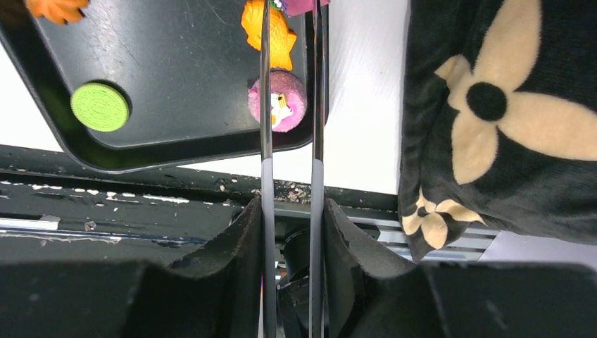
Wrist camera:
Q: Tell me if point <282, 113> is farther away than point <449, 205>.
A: no
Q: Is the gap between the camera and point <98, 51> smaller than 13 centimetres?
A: no
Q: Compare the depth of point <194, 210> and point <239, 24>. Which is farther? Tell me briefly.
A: Point <194, 210>.
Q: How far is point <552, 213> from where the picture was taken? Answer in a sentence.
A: It's roughly 23.3 centimetres from the lens.
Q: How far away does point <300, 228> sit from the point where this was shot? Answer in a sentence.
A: It's 37.9 centimetres away.
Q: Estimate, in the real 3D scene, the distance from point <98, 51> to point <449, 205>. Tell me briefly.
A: ~42.6 centimetres
